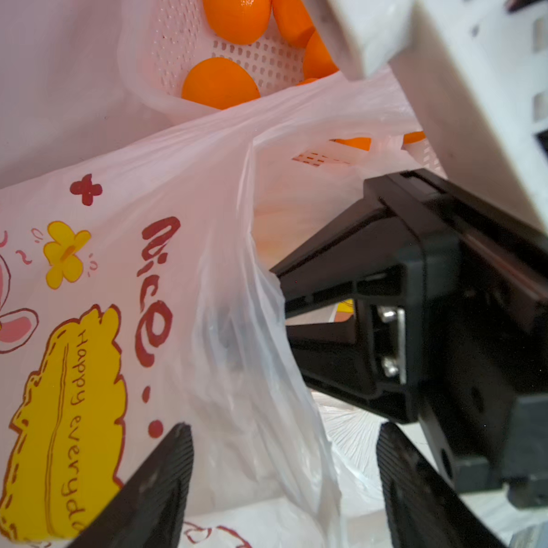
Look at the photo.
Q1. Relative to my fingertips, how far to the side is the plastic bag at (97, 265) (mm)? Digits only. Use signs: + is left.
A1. 108

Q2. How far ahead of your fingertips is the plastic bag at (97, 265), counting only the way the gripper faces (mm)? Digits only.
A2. 97

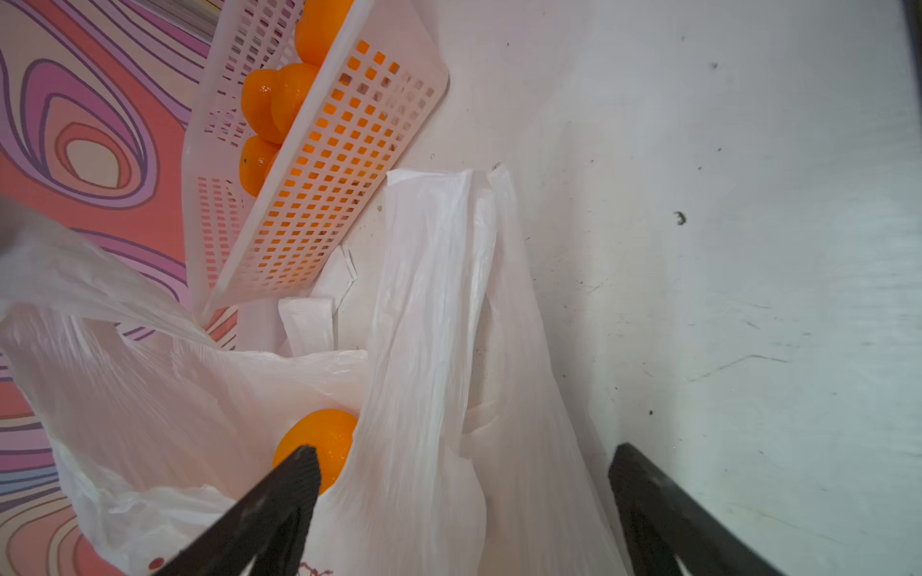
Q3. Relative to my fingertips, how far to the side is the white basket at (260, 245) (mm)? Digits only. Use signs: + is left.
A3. 164

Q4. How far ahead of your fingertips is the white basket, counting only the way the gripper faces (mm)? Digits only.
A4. 185

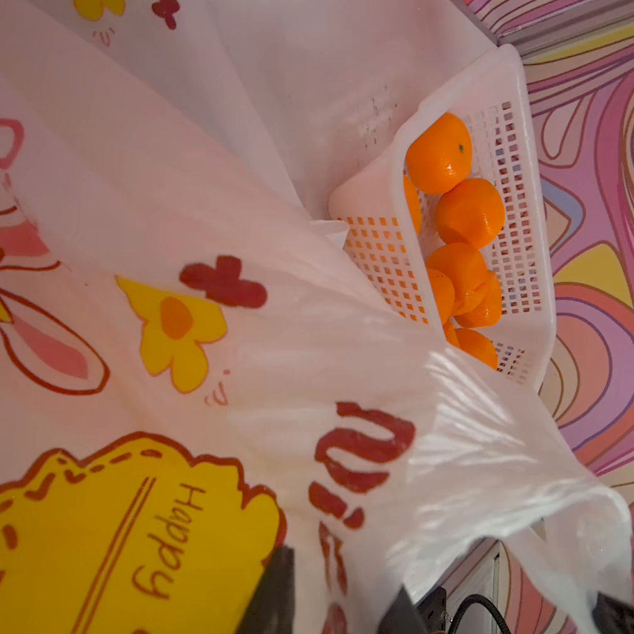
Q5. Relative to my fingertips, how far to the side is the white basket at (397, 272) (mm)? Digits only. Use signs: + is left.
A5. -56

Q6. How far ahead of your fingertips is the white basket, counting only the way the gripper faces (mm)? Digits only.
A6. 257

